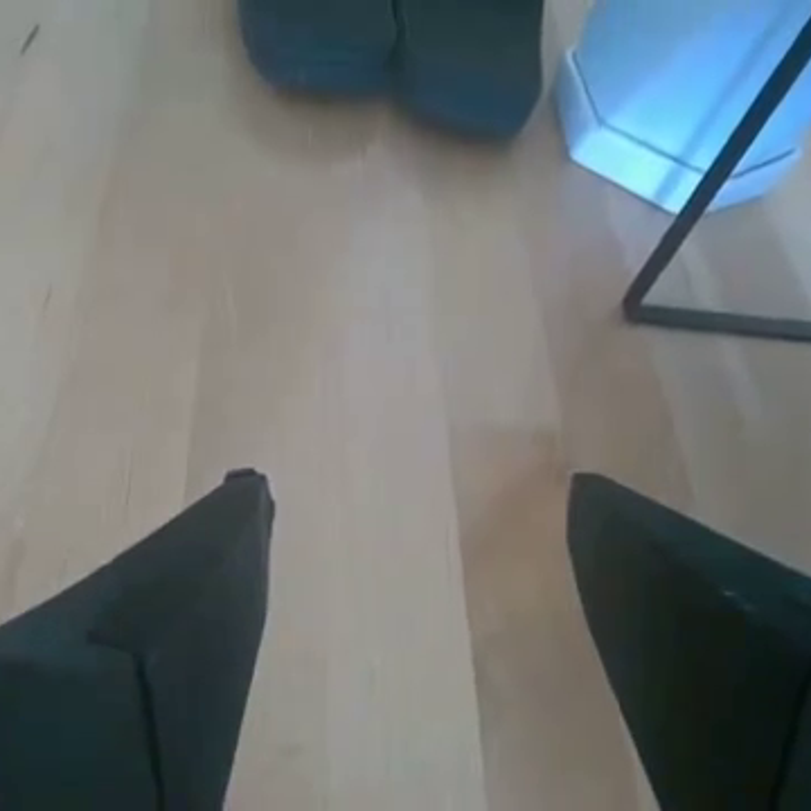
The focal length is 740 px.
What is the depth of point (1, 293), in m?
0.272
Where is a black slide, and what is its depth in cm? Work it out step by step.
Position in the image: (467, 37)
Edges: (397, 69), (539, 69)
Span in the image = 539 − 397 = 142 px
Physical span ≈ 7.3 cm
Distance = focal length × physical span / span in the image = 740 × 7.3 / 142 = 38.0 cm
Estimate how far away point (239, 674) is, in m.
0.092
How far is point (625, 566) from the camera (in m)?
0.089
